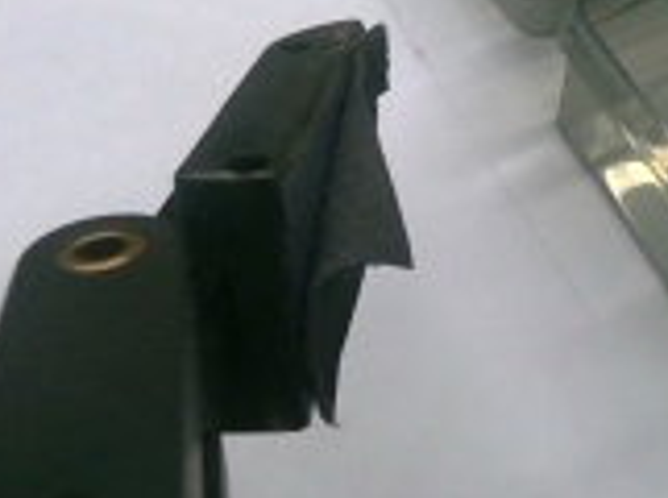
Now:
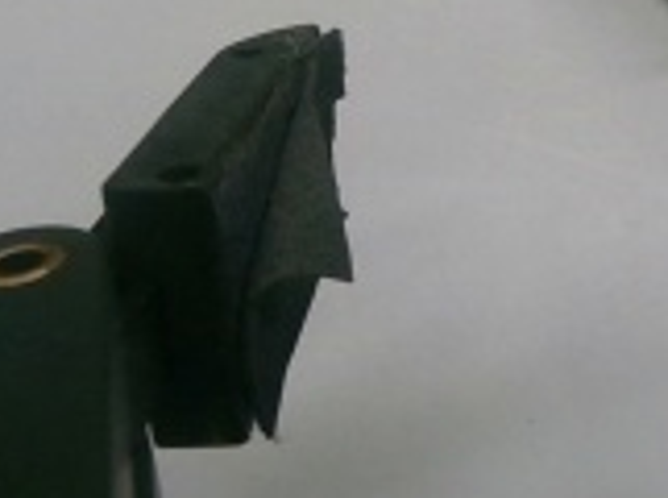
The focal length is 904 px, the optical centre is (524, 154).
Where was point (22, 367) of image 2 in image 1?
on the gripper
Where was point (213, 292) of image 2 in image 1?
on the gripper
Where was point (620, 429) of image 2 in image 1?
out of view
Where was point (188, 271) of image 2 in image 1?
on the gripper
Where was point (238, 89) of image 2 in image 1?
on the gripper
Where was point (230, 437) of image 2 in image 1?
on the gripper
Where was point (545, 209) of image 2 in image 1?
out of view
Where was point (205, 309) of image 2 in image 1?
on the gripper
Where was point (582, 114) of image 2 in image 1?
out of view
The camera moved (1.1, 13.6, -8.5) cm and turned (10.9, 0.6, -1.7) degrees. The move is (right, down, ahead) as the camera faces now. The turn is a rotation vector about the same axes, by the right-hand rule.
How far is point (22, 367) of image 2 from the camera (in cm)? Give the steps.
In image 1: it moves with the camera, so can't triangulate
Depth ≈ 6.2 cm
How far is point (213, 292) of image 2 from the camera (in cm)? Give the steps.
In image 1: it moves with the camera, so can't triangulate
Depth ≈ 7.7 cm
